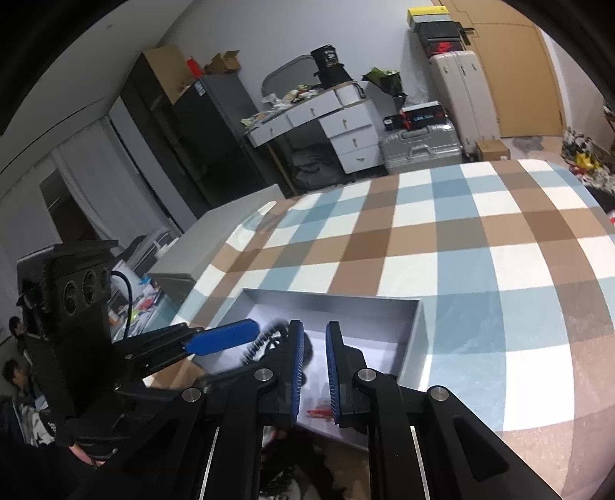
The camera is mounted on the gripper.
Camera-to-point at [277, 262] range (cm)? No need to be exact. Roughly 39 centimeters.
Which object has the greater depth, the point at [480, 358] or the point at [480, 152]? The point at [480, 152] is farther.
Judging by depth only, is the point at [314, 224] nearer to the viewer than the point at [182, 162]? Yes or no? Yes
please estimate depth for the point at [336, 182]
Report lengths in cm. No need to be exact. 177 centimeters or so.
